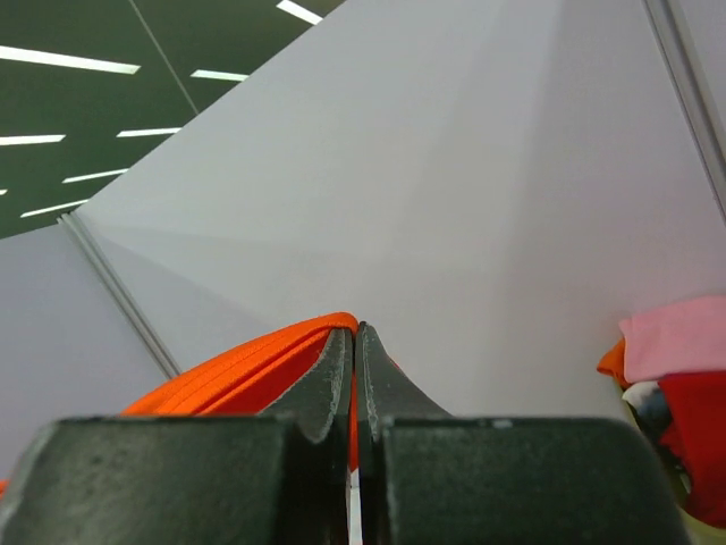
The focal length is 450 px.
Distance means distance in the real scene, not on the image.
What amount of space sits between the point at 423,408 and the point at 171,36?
292.1cm

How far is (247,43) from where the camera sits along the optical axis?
2.77m

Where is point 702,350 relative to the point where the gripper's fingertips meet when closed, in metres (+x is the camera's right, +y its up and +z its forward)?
(0.487, -0.088, 0.473)

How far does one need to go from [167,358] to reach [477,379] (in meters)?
0.75

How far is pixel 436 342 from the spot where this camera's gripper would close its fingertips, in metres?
0.78

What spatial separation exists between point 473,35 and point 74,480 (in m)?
0.79

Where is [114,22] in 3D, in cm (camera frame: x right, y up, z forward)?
(-124.5, 126.6, 221.0)

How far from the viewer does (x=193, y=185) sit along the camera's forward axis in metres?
0.92

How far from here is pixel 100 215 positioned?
100.6cm

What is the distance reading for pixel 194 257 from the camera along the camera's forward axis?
992 millimetres

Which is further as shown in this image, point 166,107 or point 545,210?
point 166,107

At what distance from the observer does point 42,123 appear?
2.44m

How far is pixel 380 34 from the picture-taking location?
72.7cm

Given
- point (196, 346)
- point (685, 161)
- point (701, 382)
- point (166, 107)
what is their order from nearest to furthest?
point (701, 382) → point (685, 161) → point (196, 346) → point (166, 107)

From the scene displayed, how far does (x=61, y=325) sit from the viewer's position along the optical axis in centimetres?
95.2

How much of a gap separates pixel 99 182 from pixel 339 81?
3020mm

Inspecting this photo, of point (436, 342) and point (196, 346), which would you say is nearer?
point (436, 342)

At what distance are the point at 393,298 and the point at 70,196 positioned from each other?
307.7cm

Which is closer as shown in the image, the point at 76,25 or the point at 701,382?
the point at 701,382

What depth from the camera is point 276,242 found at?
92.5 centimetres

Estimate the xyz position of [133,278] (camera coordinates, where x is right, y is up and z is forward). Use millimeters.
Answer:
(-547, -13, 1058)

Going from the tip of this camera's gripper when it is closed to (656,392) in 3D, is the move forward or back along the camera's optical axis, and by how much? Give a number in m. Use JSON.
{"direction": "forward", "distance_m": 0.494}

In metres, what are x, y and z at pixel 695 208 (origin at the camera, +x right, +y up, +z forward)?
(0.528, 0.103, 0.691)

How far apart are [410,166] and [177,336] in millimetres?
712

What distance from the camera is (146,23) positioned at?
90.15 inches

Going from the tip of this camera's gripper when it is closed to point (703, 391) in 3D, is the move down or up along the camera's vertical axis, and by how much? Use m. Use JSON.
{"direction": "down", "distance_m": 0.133}

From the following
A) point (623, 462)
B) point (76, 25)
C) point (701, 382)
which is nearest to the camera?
point (623, 462)
